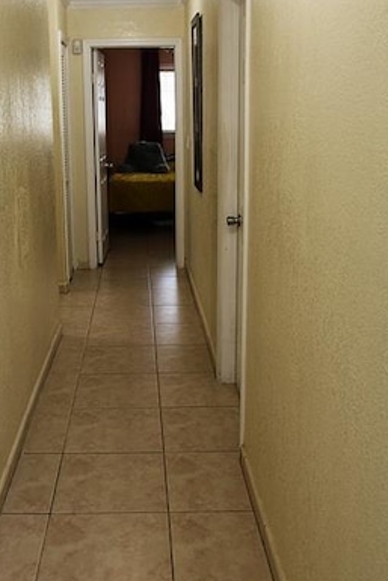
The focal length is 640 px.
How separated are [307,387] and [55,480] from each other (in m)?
1.39

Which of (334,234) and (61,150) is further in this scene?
(61,150)

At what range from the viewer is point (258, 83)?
2.13 metres

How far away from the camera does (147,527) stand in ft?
7.75

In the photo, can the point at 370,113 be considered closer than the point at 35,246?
Yes

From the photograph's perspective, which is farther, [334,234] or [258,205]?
[258,205]

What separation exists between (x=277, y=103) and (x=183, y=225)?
3.76m

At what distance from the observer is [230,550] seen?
88.9 inches

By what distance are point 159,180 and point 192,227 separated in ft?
8.58

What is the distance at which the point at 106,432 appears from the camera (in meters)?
3.01

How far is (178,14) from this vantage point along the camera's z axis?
529 centimetres

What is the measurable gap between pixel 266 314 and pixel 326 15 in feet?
3.41

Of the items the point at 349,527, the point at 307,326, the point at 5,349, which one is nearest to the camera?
the point at 349,527

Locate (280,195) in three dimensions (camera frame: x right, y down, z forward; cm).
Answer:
(25, -29, 188)

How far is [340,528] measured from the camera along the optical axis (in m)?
1.42

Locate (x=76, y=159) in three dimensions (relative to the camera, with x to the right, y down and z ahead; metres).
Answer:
(-1.04, -1.17, 5.47)

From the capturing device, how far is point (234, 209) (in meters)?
3.21

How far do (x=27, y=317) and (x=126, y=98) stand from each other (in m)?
6.60

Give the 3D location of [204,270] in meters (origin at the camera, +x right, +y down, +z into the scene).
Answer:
(0.06, -0.14, 4.19)

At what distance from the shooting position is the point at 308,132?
1557 mm

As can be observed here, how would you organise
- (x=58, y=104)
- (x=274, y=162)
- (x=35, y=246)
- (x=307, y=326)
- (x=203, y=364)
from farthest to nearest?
(x=58, y=104)
(x=203, y=364)
(x=35, y=246)
(x=274, y=162)
(x=307, y=326)

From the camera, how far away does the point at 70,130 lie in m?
5.31

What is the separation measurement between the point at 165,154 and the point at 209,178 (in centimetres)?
543
